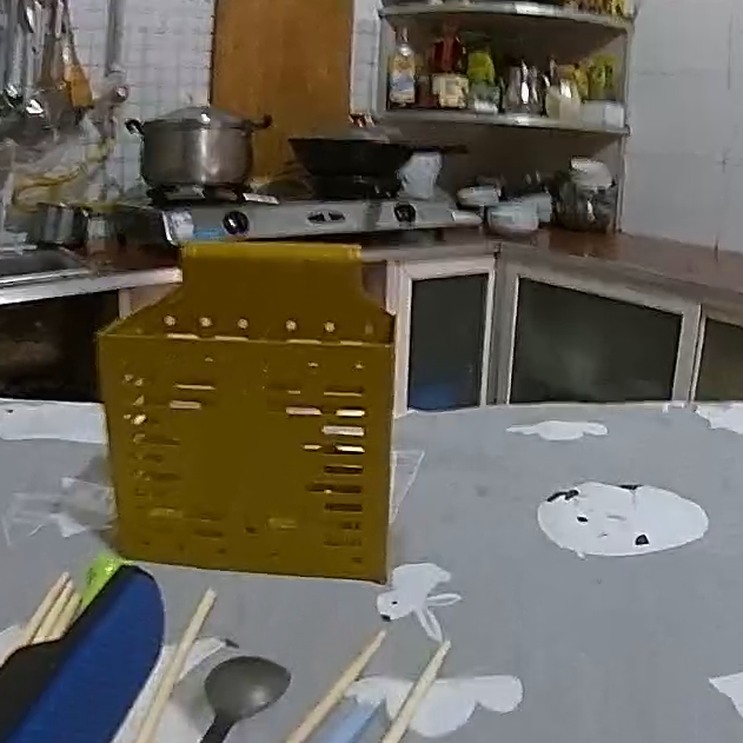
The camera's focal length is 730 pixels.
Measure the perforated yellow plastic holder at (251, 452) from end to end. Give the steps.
Real span ≈ 18.1 cm
Edges: (239, 571), (251, 245)
Span in pixels = √((251 − 239)² + (571 − 245)²) = 326 px
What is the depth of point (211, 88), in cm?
169.6
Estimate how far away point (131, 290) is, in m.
1.15
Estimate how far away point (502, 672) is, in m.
0.30
